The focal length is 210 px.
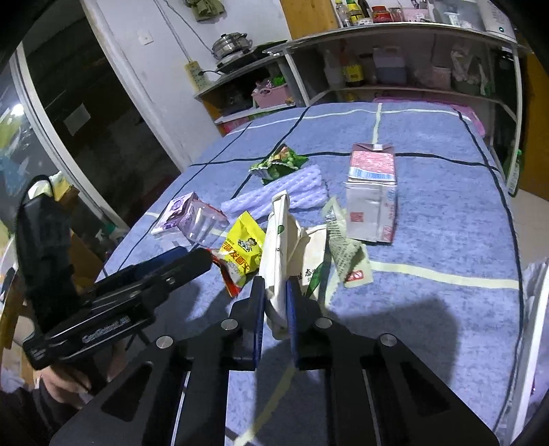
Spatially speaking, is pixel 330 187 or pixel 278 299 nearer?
pixel 278 299

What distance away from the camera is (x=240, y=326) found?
0.076 m

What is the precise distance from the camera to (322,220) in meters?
0.193

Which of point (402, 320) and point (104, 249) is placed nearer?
point (402, 320)

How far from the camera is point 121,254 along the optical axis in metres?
0.328

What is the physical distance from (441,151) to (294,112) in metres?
0.352

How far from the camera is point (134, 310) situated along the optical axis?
3.52 inches

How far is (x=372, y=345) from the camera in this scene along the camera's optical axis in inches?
2.53

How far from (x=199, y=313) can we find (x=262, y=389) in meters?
0.094

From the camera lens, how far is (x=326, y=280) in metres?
0.152

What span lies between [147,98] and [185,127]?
339 mm

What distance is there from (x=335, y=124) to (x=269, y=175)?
0.197m

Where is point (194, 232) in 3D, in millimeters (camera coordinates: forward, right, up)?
(252, -99, -2)

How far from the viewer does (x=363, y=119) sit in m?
0.300

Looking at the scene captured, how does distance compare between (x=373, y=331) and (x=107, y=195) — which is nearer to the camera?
(x=373, y=331)

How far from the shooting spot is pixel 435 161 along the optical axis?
17.7cm

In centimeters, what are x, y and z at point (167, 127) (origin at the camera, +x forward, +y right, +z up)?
(109.7, -66.1, 65.2)

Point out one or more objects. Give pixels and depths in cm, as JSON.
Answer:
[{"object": "white paper bag", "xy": [281, 247], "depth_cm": 13.9}]
